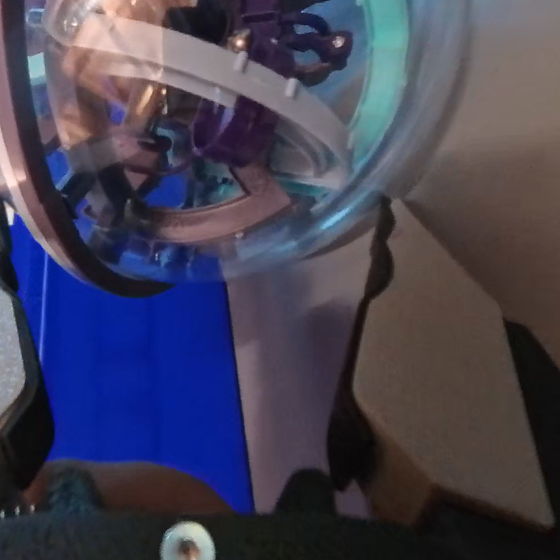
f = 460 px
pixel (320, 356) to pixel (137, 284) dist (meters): 0.098
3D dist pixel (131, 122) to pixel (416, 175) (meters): 0.111
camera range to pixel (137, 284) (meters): 0.125
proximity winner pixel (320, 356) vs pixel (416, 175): pixel (416, 175)
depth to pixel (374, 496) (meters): 0.077
